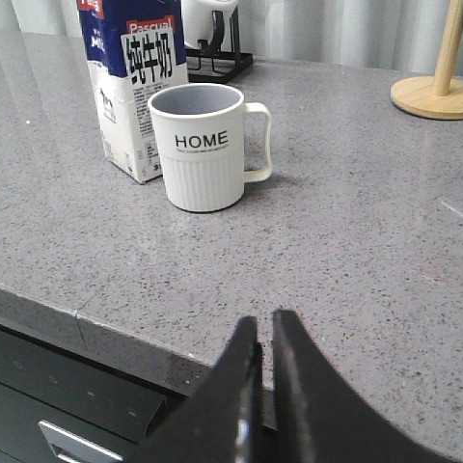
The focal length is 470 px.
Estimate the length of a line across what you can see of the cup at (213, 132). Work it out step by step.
True size ≈ 10.9 cm
Endpoints: (203, 83), (229, 205)
Apparent size = √((229 − 203)² + (205 − 83)²) = 125 px
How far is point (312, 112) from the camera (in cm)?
61.2
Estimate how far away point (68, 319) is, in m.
0.33
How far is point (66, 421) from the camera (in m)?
0.48
